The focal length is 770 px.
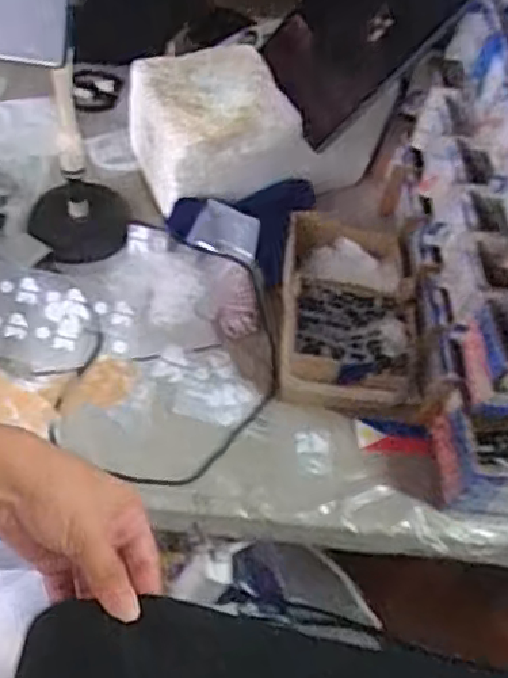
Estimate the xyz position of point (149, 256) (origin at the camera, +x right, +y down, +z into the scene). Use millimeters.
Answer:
(-108, -84, 777)

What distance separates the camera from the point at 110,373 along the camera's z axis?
2.284 feet

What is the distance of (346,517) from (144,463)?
171 millimetres

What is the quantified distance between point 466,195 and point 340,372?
0.590 ft

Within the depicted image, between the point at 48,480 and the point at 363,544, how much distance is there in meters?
0.296

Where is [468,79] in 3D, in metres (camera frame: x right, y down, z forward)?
(0.189, -0.232, 0.707)

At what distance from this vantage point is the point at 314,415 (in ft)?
2.270

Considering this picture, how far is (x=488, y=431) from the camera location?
0.686 metres

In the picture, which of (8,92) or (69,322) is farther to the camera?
(8,92)

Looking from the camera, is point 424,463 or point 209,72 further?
point 209,72

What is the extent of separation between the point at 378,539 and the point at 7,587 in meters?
0.413

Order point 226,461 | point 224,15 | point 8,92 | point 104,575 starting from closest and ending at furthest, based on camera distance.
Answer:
point 104,575 → point 226,461 → point 8,92 → point 224,15

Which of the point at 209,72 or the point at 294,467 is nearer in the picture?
the point at 294,467

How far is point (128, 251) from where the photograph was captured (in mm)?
778

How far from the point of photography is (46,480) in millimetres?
456

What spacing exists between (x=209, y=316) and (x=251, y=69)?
267 mm

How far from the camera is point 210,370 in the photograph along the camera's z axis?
2.340 feet

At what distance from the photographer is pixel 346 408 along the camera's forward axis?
692mm

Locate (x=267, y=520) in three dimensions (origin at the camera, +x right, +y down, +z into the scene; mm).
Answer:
(10, 148, 636)

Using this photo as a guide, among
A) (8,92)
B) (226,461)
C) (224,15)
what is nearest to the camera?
(226,461)

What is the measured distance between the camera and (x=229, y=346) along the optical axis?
2.379ft

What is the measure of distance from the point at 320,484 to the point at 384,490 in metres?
0.054

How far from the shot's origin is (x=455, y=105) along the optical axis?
2.374 feet
